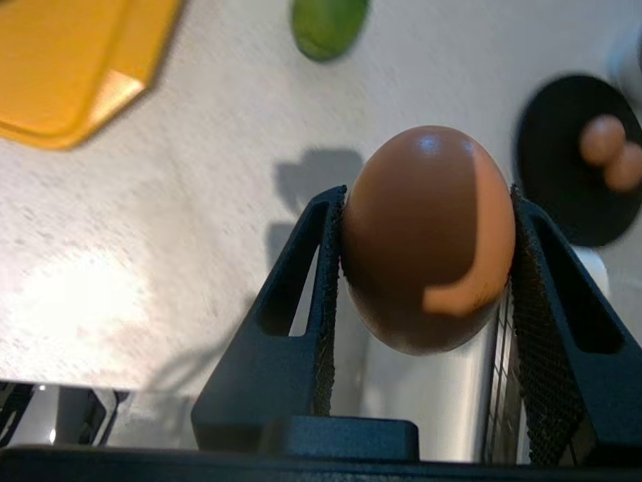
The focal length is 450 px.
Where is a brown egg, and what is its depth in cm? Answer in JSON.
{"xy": [428, 213], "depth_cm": 9.4}
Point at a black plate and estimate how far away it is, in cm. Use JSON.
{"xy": [593, 212], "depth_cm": 51.9}
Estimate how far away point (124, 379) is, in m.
0.340
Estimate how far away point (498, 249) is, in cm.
9.9
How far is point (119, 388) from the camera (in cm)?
33.9
